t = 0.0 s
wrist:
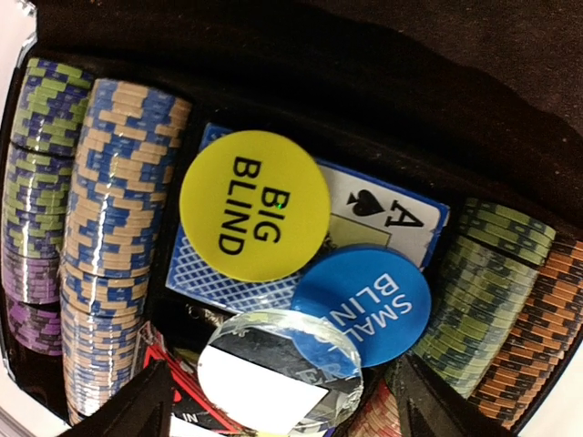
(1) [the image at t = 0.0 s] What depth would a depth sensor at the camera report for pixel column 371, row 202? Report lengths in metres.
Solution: About 0.102 meters.
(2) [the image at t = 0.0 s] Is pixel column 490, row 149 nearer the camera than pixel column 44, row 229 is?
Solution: Yes.
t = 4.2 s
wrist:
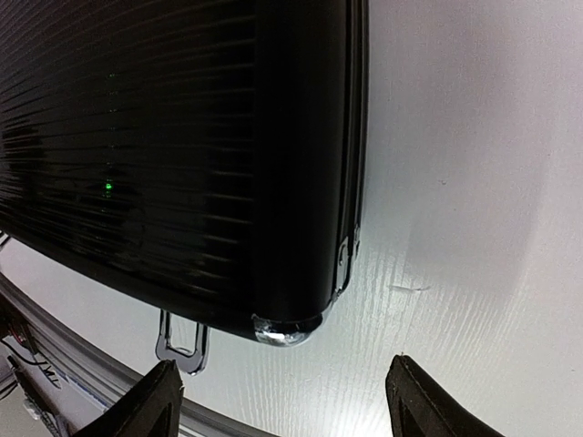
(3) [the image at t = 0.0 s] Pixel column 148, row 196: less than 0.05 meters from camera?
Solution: No.
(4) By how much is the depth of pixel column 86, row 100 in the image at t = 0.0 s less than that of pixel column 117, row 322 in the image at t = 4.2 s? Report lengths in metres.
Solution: 0.125 meters.
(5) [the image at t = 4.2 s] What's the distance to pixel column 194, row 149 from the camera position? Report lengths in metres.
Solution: About 0.067 meters.
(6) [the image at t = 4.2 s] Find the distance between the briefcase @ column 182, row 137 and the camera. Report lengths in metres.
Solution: About 0.067 meters.
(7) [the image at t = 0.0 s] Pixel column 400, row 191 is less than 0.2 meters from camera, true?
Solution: Yes.
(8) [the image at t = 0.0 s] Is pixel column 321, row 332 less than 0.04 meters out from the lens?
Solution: No.
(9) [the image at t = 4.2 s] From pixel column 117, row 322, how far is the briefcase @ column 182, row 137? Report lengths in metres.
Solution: About 0.220 meters.
